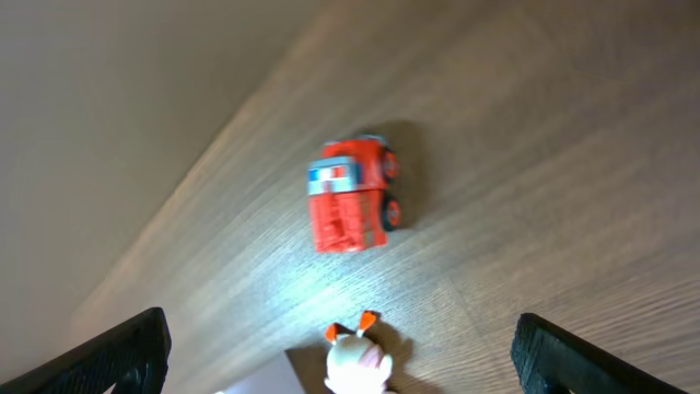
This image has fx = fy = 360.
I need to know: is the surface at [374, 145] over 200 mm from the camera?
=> yes
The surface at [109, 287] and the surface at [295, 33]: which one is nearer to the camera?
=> the surface at [295, 33]
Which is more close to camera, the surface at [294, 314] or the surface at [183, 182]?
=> the surface at [294, 314]
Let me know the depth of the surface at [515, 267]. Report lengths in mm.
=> about 279 mm
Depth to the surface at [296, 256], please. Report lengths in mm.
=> about 393 mm
